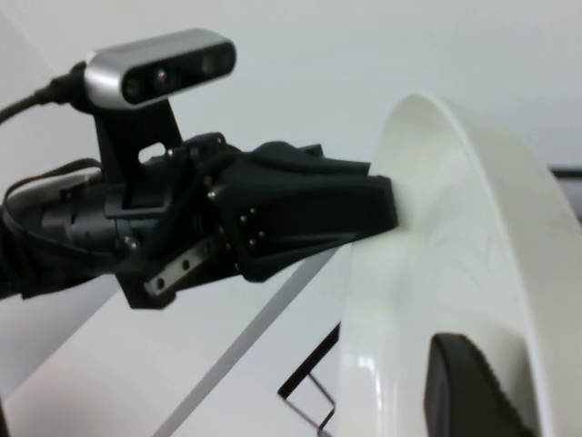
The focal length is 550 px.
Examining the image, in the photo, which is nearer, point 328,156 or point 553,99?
point 553,99

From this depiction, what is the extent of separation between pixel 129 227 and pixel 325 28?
40.8 centimetres

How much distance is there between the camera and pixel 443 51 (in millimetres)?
512

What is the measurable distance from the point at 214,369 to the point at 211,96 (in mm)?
397

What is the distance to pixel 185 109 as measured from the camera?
89.4 centimetres

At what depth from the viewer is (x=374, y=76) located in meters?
0.594

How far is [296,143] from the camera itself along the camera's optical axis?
0.786 metres

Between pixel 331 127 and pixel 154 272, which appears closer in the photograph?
pixel 154 272

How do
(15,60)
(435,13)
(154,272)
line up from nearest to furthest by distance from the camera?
(154,272), (435,13), (15,60)

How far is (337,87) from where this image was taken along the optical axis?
646 mm

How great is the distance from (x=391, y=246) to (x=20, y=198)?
0.650 feet

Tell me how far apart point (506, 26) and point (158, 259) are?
365 millimetres

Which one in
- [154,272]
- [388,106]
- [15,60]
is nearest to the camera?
[154,272]

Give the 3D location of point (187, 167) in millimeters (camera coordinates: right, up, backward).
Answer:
(-43, 27, -236)

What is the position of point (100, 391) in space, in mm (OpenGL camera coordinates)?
(-320, -273, -942)

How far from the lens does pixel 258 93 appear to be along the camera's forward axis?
0.752 m

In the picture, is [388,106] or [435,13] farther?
[388,106]

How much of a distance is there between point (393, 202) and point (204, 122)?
2.368 ft

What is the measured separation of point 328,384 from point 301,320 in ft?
0.405

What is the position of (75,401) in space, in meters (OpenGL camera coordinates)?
(-0.373, -0.298, -0.968)

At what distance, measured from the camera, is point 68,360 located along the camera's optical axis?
1.100m

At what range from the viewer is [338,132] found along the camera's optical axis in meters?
0.710

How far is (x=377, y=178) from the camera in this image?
215 mm
